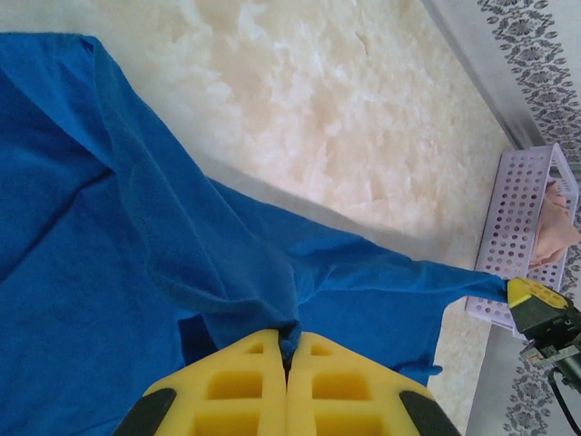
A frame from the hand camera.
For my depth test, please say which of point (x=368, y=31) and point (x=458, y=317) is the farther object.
point (x=458, y=317)
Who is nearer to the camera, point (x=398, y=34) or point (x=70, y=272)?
point (x=70, y=272)
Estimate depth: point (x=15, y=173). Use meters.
0.197 m
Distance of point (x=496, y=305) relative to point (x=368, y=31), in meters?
0.485 m
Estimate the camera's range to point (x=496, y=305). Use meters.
0.594 m
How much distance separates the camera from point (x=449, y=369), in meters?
0.619 m
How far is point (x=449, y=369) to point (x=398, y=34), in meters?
0.542 m
